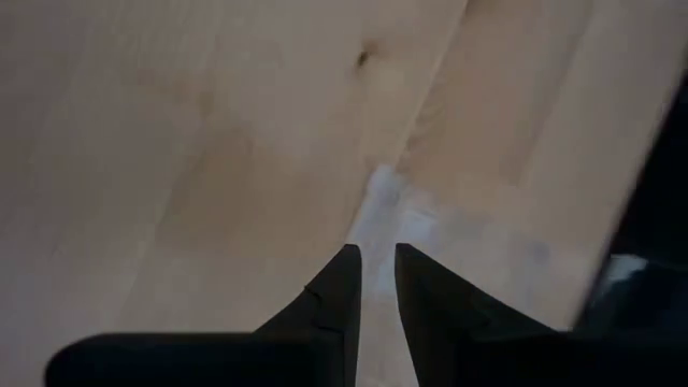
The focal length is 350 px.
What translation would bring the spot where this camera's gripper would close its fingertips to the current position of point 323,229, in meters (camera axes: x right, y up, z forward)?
(-0.021, 0.004, 0.048)

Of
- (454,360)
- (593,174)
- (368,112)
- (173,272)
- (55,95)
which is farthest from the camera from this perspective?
(593,174)

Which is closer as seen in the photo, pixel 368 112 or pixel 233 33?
pixel 233 33

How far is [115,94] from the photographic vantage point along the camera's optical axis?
0.11 metres

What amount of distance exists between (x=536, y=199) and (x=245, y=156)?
184 millimetres

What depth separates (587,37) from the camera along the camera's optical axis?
214mm

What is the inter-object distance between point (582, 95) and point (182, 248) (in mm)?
249

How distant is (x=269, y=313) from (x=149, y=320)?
0.153 ft

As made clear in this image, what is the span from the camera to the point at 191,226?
0.13 m

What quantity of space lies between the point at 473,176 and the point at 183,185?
147 millimetres

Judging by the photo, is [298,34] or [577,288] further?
[577,288]

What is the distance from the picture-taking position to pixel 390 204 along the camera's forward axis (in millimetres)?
171

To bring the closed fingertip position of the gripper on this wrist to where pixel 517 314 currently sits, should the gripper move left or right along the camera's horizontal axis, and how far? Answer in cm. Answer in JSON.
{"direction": "right", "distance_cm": 2.1}

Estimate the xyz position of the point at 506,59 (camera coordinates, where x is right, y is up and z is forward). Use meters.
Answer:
(0.087, 0.074, 0.188)

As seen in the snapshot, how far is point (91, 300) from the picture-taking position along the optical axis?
0.12m

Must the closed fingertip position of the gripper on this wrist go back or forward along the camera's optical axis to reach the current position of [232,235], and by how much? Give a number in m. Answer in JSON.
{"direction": "forward", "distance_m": 0.030}

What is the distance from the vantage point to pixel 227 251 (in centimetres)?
14.0

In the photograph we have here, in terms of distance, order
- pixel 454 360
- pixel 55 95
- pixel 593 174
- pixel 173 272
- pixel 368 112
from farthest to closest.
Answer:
pixel 593 174, pixel 368 112, pixel 173 272, pixel 55 95, pixel 454 360

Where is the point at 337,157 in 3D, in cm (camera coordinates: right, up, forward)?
(-0.4, 1.7, 15.4)

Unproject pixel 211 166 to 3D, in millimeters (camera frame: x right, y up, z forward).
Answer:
(-51, 12, 131)

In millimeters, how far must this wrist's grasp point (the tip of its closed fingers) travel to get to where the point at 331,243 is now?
54

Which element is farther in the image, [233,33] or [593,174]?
[593,174]

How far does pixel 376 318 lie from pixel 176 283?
9.9 centimetres

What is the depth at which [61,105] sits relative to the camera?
0.354 ft

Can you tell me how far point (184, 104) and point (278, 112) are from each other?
0.113ft

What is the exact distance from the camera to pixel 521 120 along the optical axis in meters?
0.20

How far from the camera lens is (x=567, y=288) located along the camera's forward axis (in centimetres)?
25.9
